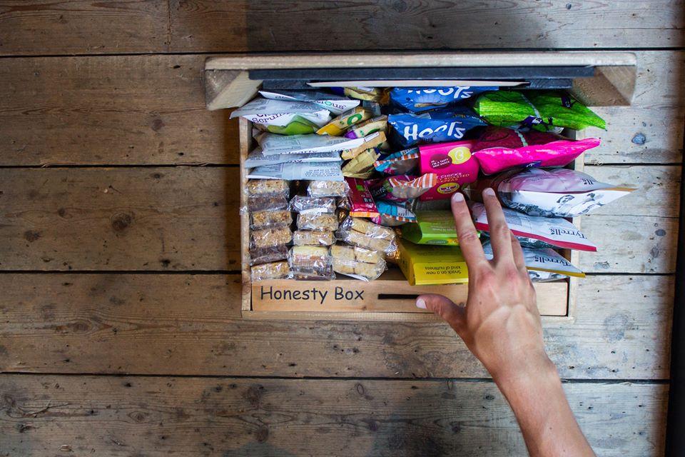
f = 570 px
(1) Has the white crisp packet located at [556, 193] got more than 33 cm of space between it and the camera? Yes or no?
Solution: yes
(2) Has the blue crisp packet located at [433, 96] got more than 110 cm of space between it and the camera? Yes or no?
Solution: no
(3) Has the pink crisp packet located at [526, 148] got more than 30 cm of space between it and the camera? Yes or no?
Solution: yes
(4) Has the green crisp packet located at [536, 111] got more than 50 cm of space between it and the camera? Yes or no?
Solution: yes
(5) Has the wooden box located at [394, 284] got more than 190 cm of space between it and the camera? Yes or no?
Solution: no
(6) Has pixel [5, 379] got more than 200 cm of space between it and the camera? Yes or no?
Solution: no
